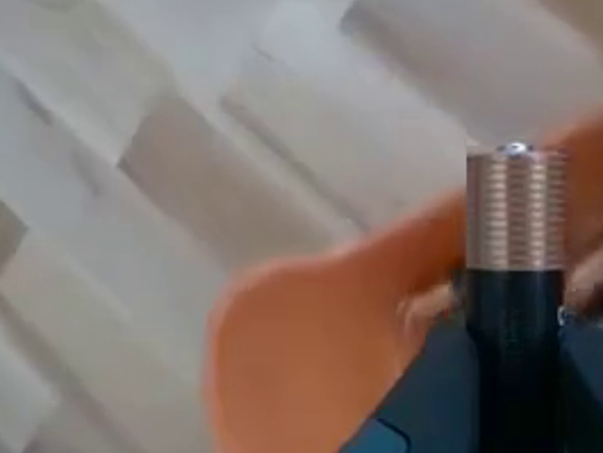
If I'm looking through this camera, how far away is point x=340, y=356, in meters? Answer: 0.212
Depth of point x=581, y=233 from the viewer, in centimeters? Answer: 20.6
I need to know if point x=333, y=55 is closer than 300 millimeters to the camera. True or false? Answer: true
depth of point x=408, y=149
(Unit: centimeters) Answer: 23.5
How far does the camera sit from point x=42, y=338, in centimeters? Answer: 31.0
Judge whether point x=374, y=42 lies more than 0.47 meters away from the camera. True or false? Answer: false
